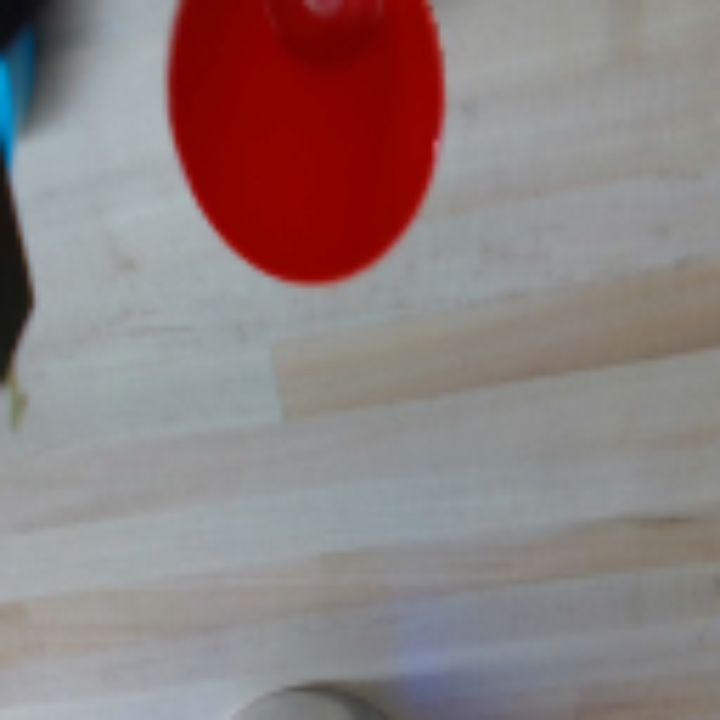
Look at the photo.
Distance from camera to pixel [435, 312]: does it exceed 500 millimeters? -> No.
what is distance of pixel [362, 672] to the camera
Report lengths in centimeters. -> 42.0 centimeters.
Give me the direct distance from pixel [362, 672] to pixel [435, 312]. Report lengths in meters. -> 0.195 meters.
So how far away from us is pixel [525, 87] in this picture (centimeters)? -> 26.4 centimeters.
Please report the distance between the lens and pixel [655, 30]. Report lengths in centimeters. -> 25.4 centimeters.
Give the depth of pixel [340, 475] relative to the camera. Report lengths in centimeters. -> 35.5 centimeters.
